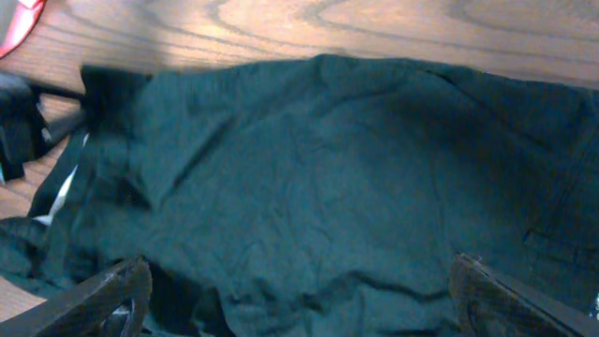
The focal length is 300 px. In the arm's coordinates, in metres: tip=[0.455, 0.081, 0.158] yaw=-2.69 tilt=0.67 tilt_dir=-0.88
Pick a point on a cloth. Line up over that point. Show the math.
Cloth: pixel (298, 179)
Spot straight below the gripper: (335, 250)
Gap right in the picture: about -0.033 m
Gap up in the picture: about 0.063 m
Picture right, in the arm's axes = (cos(yaw), sin(yaw)) = (cos(-2.69), sin(-2.69)) = (-0.900, -0.436)
Picture up, in the arm's axes = (-sin(yaw), cos(yaw)) = (0.436, -0.900)
Move = gap right * picture right + gap up * picture up = -0.033 * (-0.900, -0.436) + 0.063 * (0.436, -0.900) = (0.057, -0.042) m
New position = tip + move = (0.455, 0.081) + (0.057, -0.042) = (0.512, 0.039) m
Distance to move = sqrt(0.057^2 + (-0.042)^2) = 0.071 m
Lined up before moving (within 0.02 m)? 0.071 >= 0.02, so no
